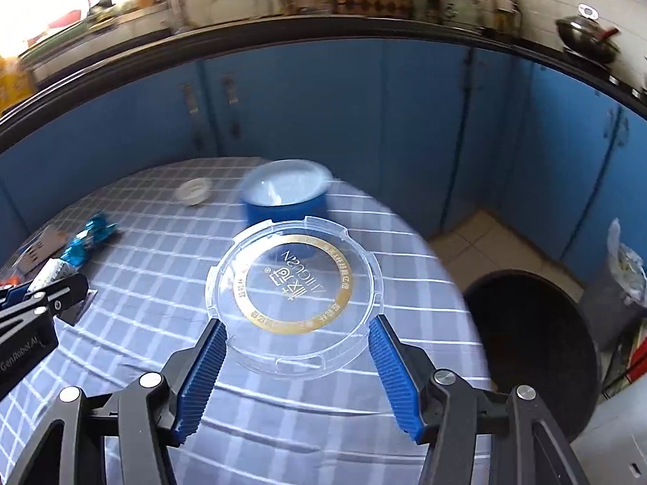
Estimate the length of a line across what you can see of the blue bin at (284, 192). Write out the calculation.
Actual size ~ 6.9 cm
Edge pixels: (239, 194), (330, 186)
Size in the image = sqrt((330 - 239)**2 + (194 - 186)**2) = 91 px
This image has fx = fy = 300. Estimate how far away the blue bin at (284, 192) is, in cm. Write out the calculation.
Distance = focal length * actual size / size in the image = 300 * 6.9 / 91 = 22.7 cm
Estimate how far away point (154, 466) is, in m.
0.04
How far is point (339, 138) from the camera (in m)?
0.57
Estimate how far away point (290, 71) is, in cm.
43.3
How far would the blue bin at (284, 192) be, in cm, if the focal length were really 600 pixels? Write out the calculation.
Distance = focal length * actual size / size in the image = 600 * 6.9 / 91 = 45.5 cm
